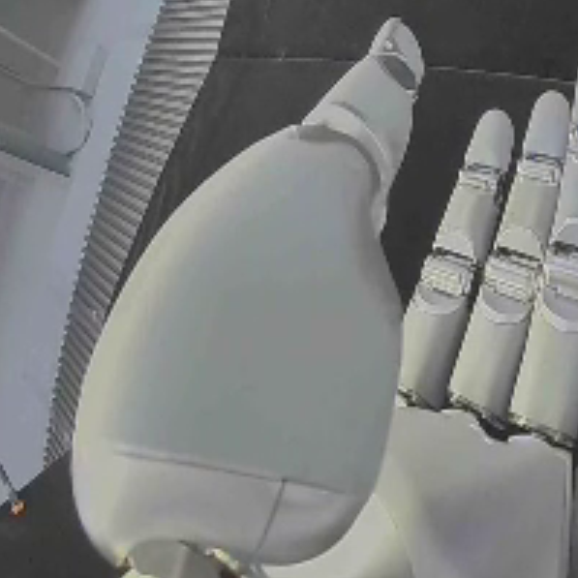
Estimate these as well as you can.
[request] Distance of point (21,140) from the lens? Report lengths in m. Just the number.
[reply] 1.475
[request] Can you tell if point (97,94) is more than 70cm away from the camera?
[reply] yes
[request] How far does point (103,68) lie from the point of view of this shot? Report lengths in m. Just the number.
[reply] 1.448
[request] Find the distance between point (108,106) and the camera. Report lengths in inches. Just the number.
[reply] 56.2
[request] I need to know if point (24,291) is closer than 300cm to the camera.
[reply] yes
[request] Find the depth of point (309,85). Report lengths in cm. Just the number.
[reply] 85.8
